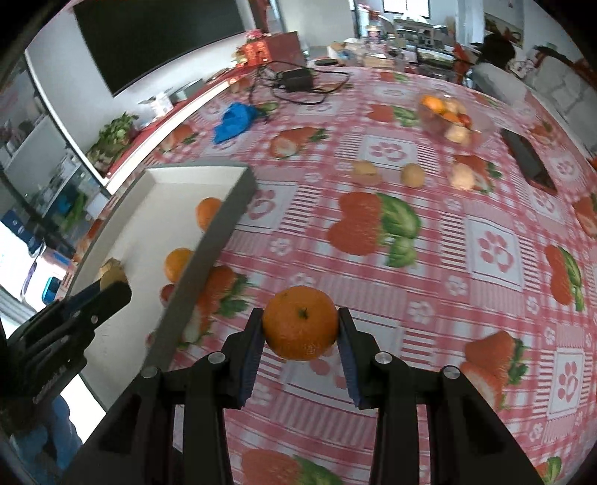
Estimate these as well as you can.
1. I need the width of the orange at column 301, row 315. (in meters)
About 0.034 meters.
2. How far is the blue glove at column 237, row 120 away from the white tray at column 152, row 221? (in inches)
That's roughly 9.1 inches.
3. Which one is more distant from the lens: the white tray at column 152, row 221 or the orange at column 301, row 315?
Probably the white tray.
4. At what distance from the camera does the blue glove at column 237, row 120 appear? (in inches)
Its depth is about 13.8 inches.
